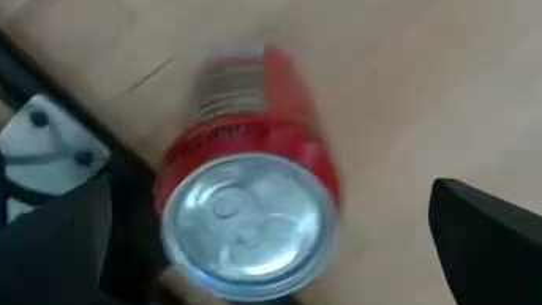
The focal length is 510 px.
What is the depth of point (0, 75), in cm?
25.7
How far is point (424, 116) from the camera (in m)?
0.274
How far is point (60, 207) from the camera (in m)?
0.089
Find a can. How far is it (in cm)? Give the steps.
Location: (247, 190)
Edge pixels: (157, 205), (326, 148)
Size in the image = sqrt((326 - 157)^2 + (205 - 148)^2) = 178 px
Actual size ≈ 5.7 cm
Depth = focal length * actual size / size in the image = 510 * 5.7 / 178 = 16.3 cm
